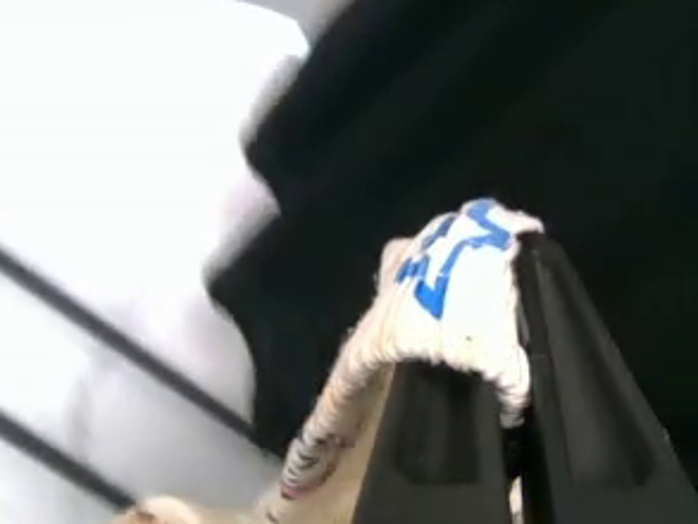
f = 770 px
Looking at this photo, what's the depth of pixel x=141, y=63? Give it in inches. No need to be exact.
around 41in
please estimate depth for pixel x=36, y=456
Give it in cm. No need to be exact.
around 80cm
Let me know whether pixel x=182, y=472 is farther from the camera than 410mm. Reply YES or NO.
YES
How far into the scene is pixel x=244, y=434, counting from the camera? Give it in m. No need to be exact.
around 0.90m
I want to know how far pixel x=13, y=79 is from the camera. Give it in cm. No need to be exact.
around 95cm
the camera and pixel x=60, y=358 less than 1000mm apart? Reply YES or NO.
YES
